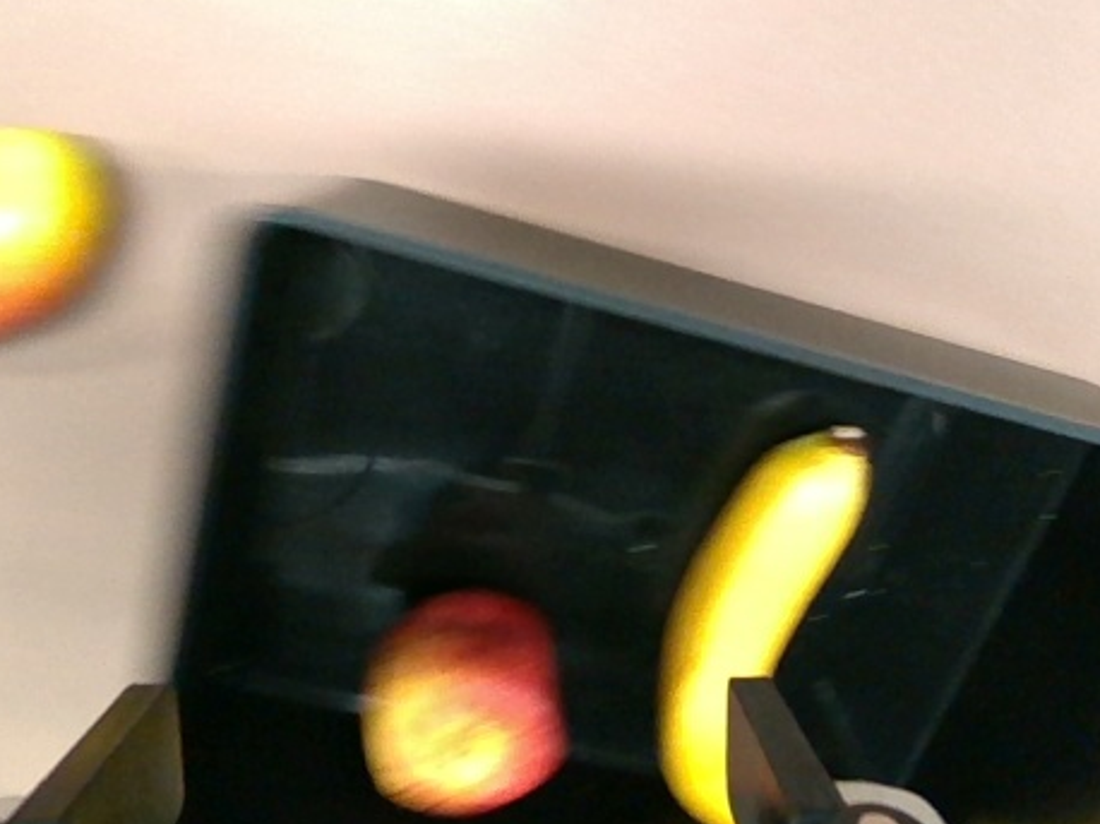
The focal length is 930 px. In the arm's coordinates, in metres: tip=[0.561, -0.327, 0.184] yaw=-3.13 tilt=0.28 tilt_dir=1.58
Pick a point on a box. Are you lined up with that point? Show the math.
Box: pixel (474, 399)
Where the gripper would land: (486, 335)
Error right in the image ≈ -0.005 m
Error up in the image ≈ -0.026 m
Image right, in the arm's axes = (cos(yaw), sin(yaw)) = (cos(-3.13), sin(-3.13)) = (-1.000, -0.012)
Image up, in the arm's axes = (-sin(yaw), cos(yaw)) = (0.012, -1.000)
Move = error right · image right + error up · image up = -0.005 · (-1.000, -0.012) + (-0.026) · (0.012, -1.000) = (0.005, 0.026) m
New position = tip + move = (0.561, -0.327) + (0.005, 0.026) = (0.566, -0.301) m
Distance to move = √(0.005² + 0.026²) = 0.026 m
Lined up (within 0.02 m)? 0.026 ≥ 0.02, so no
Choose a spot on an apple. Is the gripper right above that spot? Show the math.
Apple: pixel (464, 733)
Where the gripper would land: (486, 335)
Error right in the image ≈ -0.009 m
Error up in the image ≈ -0.129 m
Image right, in the arm's axes = (cos(yaw), sin(yaw)) = (cos(-3.13), sin(-3.13)) = (-1.000, -0.012)
Image up, in the arm's axes = (-sin(yaw), cos(yaw)) = (0.012, -1.000)
Move = error right · image right + error up · image up = -0.009 · (-1.000, -0.012) + (-0.129) · (0.012, -1.000) = (0.007, 0.129) m
New position = tip + move = (0.561, -0.327) + (0.007, 0.129) = (0.568, -0.198) m
Distance to move = √(0.007² + 0.129²) = 0.129 m
Lined up (within 0.02 m)? 0.129 ≥ 0.02, so no
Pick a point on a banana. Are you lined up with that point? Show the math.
Banana: pixel (784, 529)
Where the gripper would land: (486, 335)
Error right in the image ≈ 0.104 m
Error up in the image ≈ -0.062 m
Image right, in the arm's axes = (cos(yaw), sin(yaw)) = (cos(-3.13), sin(-3.13)) = (-1.000, -0.012)
Image up, in the arm's axes = (-sin(yaw), cos(yaw)) = (0.012, -1.000)
Move = error right · image right + error up · image up = 0.104 · (-1.000, -0.012) + (-0.062) · (0.012, -1.000) = (-0.105, 0.061) m
New position = tip + move = (0.561, -0.327) + (-0.105, 0.061) = (0.456, -0.266) m
Distance to move = √((-0.105)² + 0.061²) = 0.121 m
Lined up (within 0.02 m)? 0.121 ≥ 0.02, so no
